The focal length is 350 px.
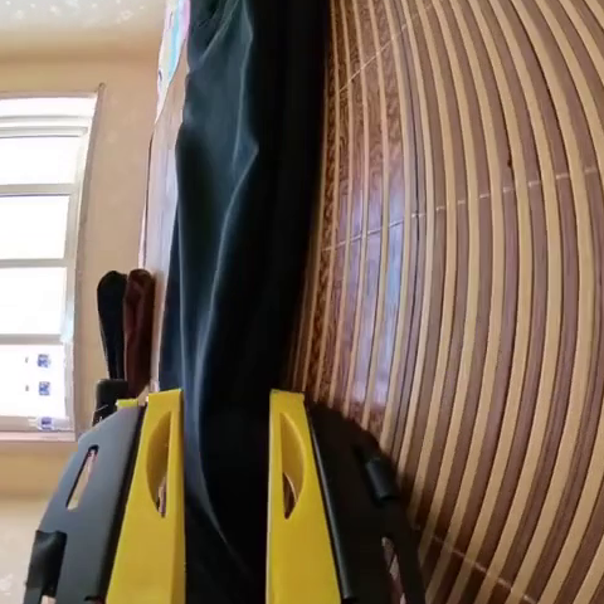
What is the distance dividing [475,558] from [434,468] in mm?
25

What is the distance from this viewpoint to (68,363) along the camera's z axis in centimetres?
127.8

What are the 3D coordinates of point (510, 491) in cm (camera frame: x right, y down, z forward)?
(4.7, 3.6, 6.3)

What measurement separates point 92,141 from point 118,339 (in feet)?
3.772

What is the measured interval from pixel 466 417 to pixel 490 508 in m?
0.022

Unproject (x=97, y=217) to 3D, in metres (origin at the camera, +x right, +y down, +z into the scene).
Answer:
(-0.823, -0.403, 1.322)

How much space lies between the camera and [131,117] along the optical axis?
4.635ft

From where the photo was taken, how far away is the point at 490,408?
7.3 centimetres

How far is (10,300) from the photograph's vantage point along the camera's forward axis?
1.284 m

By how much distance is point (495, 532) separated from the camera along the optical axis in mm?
62

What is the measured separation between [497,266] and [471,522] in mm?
58

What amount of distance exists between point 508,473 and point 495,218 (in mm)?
56

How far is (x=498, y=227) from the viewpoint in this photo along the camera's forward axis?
78 millimetres

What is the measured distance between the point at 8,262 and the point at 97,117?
79.0 cm

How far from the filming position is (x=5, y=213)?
1.312 meters

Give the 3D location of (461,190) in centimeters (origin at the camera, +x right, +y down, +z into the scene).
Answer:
(4.2, -3.0, 9.0)

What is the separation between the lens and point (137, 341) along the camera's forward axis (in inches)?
26.69

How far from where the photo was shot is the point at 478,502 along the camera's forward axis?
2.68 inches
